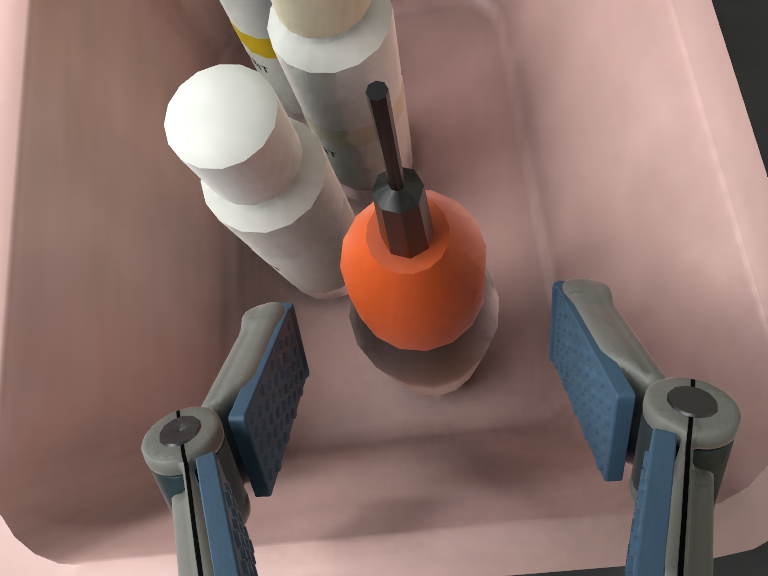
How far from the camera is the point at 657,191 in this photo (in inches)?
6.86

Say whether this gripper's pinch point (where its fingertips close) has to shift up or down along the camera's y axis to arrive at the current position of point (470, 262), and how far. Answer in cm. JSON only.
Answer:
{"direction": "up", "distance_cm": 2.1}

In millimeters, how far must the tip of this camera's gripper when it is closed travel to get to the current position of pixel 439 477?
69

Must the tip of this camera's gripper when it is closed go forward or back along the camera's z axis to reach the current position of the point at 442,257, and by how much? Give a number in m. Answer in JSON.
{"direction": "back", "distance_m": 0.038}

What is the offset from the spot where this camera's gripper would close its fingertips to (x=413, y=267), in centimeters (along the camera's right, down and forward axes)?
(-0.5, -2.0, -3.8)

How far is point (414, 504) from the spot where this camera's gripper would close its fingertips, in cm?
5.1

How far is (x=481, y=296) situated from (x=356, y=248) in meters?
0.04

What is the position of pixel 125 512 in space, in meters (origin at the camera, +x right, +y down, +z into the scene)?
(-0.086, 0.075, 0.174)

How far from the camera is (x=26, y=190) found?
0.571 feet

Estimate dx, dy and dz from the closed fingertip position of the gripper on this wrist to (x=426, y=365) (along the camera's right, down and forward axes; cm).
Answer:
(0.1, 0.6, 1.0)

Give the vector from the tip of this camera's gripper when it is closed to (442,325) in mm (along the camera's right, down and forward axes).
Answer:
(2, -8, -23)

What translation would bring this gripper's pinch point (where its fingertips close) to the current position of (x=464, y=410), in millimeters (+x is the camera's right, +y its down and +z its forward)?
(30, 46, 128)

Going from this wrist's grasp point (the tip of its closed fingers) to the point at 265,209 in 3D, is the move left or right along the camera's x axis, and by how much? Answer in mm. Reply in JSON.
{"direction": "left", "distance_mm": 50}

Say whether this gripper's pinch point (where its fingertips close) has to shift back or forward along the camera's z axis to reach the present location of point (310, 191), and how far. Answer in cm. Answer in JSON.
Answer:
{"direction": "forward", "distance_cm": 4.3}

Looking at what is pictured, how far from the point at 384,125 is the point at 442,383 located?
127mm

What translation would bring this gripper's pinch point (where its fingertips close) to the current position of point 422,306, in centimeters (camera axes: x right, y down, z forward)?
(-0.3, -1.2, -3.1)

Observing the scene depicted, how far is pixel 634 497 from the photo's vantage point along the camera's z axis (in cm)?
10.3

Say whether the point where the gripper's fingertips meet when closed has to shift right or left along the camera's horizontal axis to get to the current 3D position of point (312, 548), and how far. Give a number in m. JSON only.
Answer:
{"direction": "left", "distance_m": 0.029}

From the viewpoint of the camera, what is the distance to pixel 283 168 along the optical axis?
0.16 meters

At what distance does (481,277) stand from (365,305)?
0.082ft
